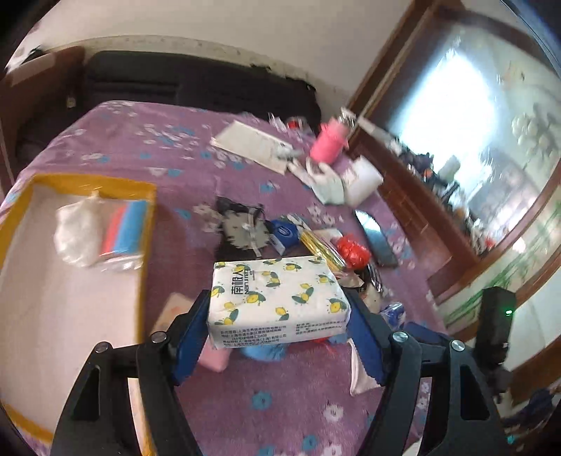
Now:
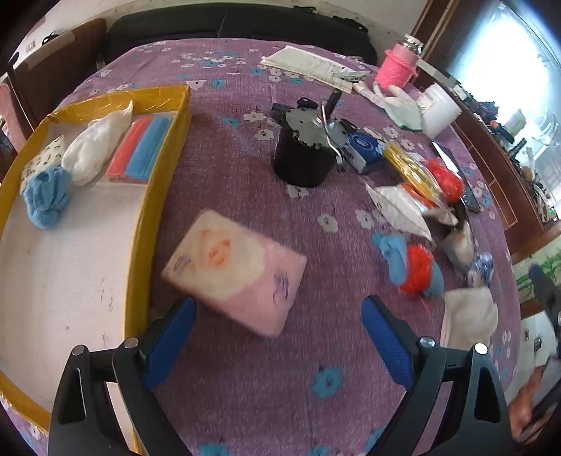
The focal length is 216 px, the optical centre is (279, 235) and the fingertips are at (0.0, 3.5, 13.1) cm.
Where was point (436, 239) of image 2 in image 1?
[349, 295]
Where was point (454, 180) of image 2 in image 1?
[359, 253]
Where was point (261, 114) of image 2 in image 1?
[207, 206]
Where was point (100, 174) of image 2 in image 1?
[93, 255]
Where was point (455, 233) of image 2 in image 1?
[361, 292]
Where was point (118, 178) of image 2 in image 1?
[109, 258]
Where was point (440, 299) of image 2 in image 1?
[346, 343]
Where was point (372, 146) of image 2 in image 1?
[291, 233]
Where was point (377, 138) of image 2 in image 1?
[297, 224]
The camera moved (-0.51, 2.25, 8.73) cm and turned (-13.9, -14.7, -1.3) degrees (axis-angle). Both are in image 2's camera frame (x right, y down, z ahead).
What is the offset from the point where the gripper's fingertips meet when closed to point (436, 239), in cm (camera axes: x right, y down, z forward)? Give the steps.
In image 1: (349, 295)
Lens distortion: too large to triangulate
Depth ≈ 20.9 cm
Right of the camera ≈ 18.8 cm
Down from the camera ≈ 0.4 cm
Offset = (right, down, depth) − fingertips = (18.8, 0.4, 20.9) − (0.0, 3.5, 13.1) = (18.8, -3.1, 7.8) cm
If I closed now, would that point be between the fingertips? no
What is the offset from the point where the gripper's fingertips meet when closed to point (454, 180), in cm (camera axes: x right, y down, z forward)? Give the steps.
In image 1: (359, 253)
Lens distortion: too large to triangulate
Depth ≈ 18.5 cm
Right of the camera ≈ 20.5 cm
Down from the camera ≈ -6.4 cm
Offset = (right, down, depth) − fingertips = (20.5, -6.4, 18.5) − (0.0, 3.5, 13.1) = (20.5, -9.9, 5.4) cm
If I closed now, would that point be between the fingertips? no
